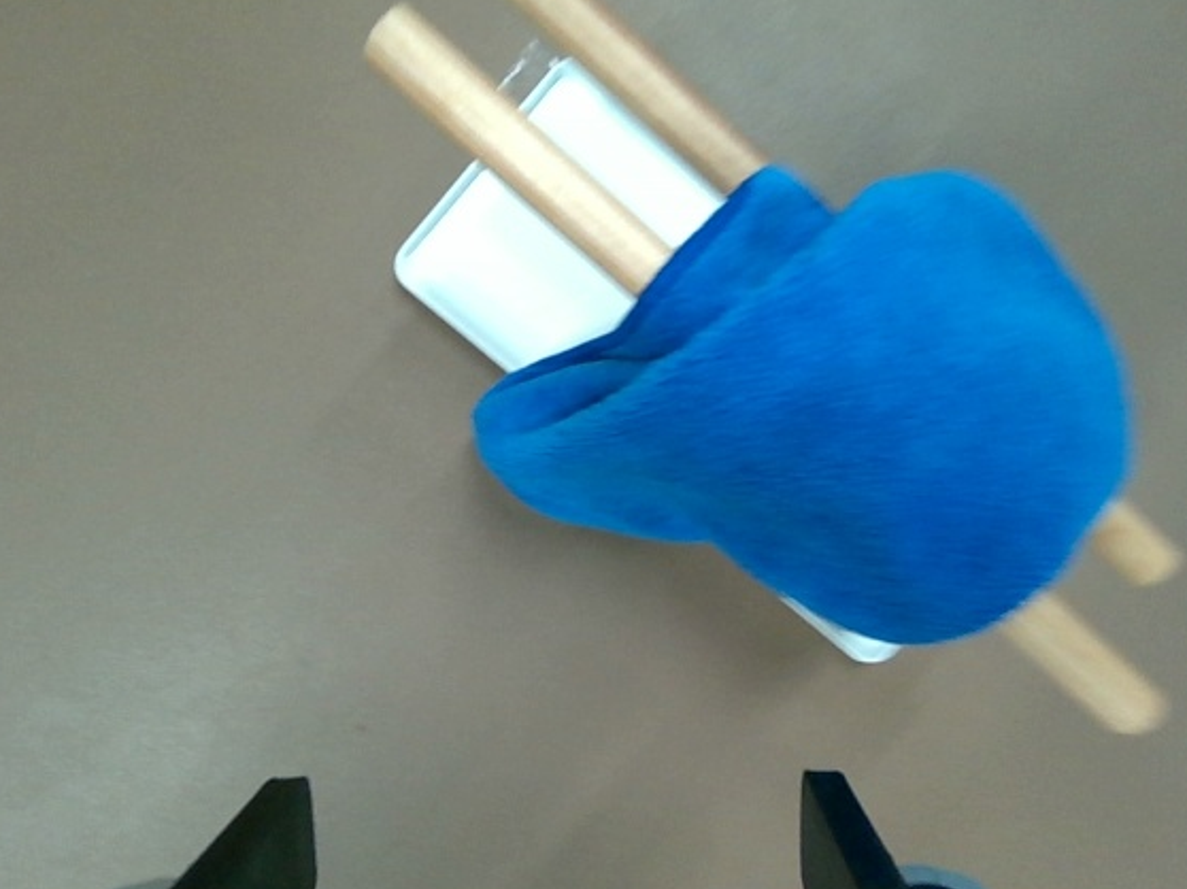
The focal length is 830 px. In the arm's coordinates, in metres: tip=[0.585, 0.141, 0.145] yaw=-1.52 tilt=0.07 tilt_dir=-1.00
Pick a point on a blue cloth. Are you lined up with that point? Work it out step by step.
Blue cloth: at (868, 396)
Spot straight below the gripper: (563, 619)
Offset right in the picture ≈ 0.068 m
Offset up in the picture ≈ 0.078 m
Picture right, in the arm's axes = (cos(yaw), sin(yaw)) = (cos(-1.52), sin(-1.52)) = (0.051, -0.999)
Picture up, in the arm's axes = (-sin(yaw), cos(yaw)) = (0.999, 0.051)
Move = offset right × picture right + offset up × picture up = 0.068 × (0.051, -0.999) + 0.078 × (0.999, 0.051) = (0.081, -0.064) m
New position = tip + move = (0.585, 0.141) + (0.081, -0.064) = (0.666, 0.077) m
Length of the move = √(0.081² + (-0.064)²) = 0.103 m
Lined up (within 0.02 m)? 0.103 ≥ 0.02, so no
